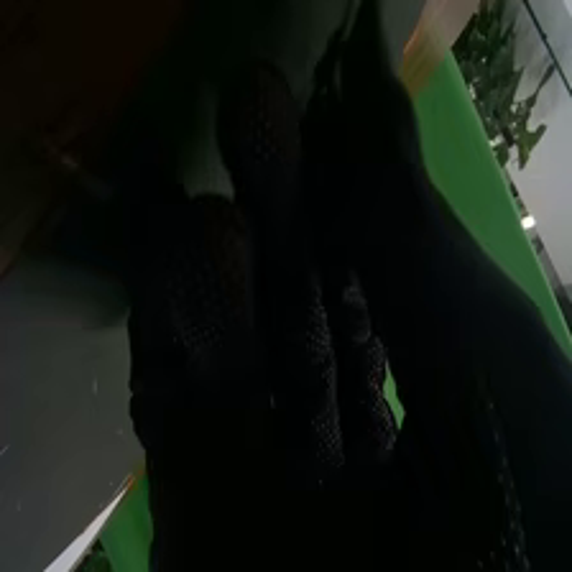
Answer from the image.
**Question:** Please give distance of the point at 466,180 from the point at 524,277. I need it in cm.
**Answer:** Between the point at 466,180 and the point at 524,277, the distance is 35.5 centimeters.

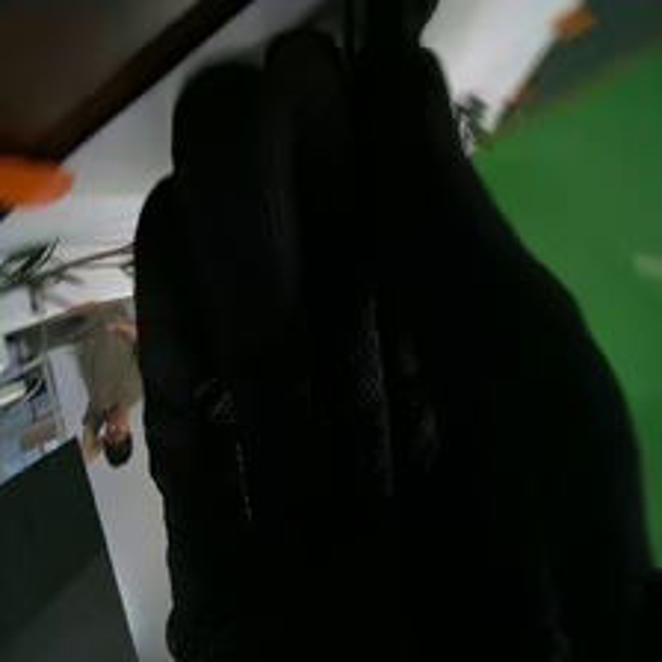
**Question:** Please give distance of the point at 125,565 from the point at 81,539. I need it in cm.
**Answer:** Between the point at 125,565 and the point at 81,539, the distance is 274.5 centimeters.

